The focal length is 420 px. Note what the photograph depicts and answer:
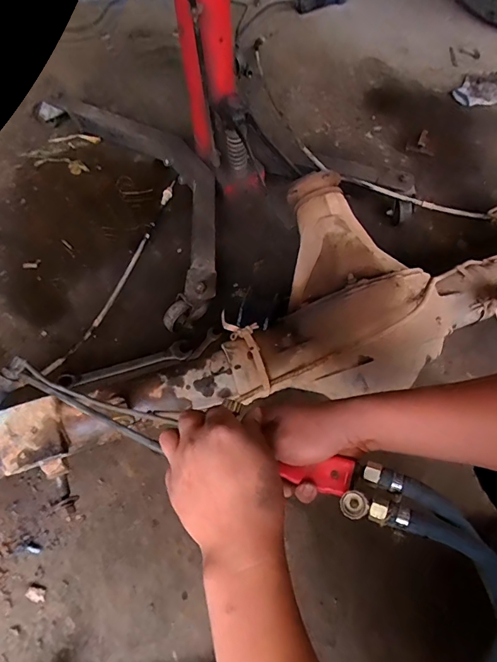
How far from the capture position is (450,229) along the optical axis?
37.92 inches

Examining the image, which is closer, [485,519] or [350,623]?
[485,519]

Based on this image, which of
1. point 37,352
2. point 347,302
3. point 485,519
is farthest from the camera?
point 37,352

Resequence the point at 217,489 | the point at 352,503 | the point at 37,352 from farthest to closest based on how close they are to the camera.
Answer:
the point at 37,352 → the point at 352,503 → the point at 217,489

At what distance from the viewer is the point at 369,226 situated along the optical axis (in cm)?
102.1

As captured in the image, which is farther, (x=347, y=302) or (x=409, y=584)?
(x=409, y=584)

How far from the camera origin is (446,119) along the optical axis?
1.148m

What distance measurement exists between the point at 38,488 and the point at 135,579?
0.218 m

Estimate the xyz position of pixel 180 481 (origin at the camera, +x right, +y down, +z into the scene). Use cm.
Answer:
(-5.5, 12.3, 34.4)

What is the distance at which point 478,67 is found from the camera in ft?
4.238

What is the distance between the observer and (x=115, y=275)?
36.18 inches

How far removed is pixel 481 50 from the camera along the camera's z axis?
1.295 m

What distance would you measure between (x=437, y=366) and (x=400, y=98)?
0.804 meters

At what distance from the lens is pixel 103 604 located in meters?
0.621

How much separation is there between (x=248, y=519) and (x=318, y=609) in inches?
15.78

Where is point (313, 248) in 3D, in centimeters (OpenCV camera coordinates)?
(10.7, -13.5, 69.5)

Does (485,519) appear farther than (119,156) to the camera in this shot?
No

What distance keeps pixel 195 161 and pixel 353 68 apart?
0.663 m

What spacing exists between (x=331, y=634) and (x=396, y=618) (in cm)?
10.1

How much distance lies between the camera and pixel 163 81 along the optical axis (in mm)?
1254

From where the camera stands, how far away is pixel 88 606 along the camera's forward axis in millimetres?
619

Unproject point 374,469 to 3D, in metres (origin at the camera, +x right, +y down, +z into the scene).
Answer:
(0.112, 0.124, 0.379)

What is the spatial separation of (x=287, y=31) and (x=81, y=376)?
1294 mm
